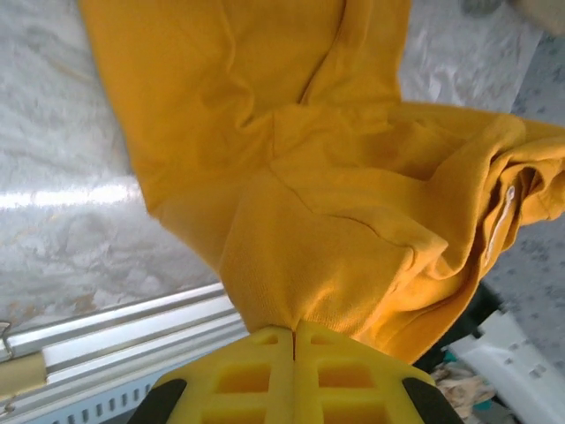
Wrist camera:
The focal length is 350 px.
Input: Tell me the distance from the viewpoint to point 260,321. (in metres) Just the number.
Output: 0.101
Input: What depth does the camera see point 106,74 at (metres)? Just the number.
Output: 0.204
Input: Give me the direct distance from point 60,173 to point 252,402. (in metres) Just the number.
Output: 0.220
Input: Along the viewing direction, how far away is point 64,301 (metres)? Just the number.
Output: 0.256
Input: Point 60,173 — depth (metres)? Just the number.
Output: 0.219
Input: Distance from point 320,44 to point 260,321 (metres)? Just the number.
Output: 0.254
